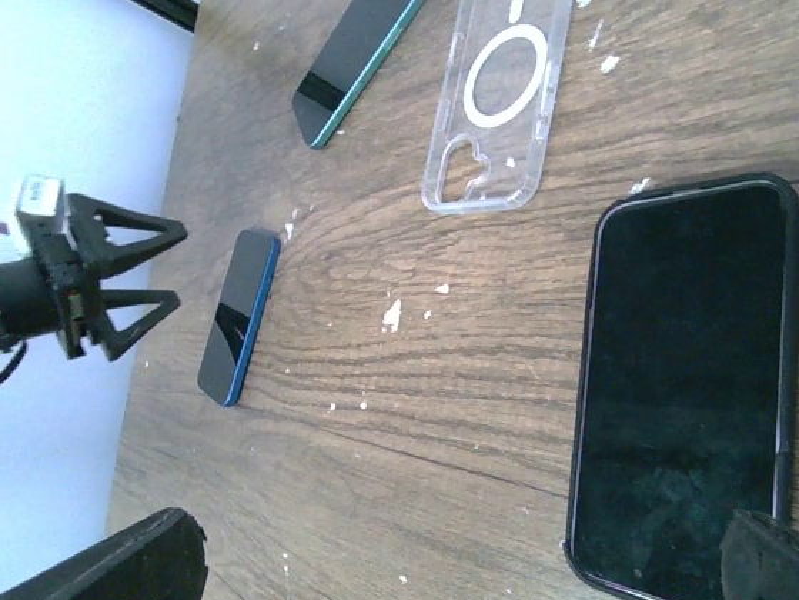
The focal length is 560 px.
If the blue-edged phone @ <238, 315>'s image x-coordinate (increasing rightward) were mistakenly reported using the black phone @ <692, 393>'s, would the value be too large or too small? too large
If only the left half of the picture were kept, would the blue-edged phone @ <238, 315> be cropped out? no
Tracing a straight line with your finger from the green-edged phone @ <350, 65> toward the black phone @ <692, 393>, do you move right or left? right
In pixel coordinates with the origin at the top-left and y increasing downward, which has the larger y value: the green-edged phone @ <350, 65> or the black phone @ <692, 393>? the black phone
